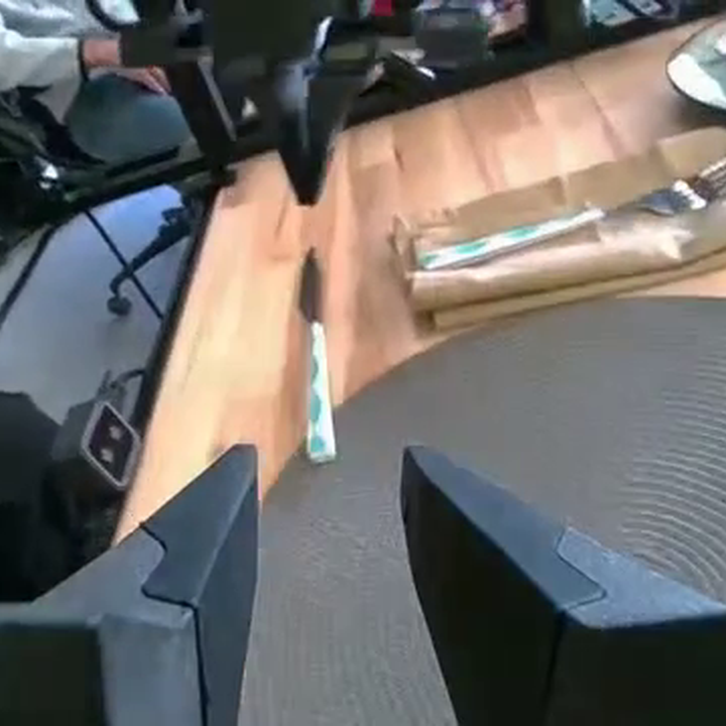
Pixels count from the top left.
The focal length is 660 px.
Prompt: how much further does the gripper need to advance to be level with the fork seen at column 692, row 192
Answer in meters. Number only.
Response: 0.323

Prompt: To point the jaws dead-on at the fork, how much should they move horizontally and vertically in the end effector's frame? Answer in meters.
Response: right: 0.248; up: 0.014

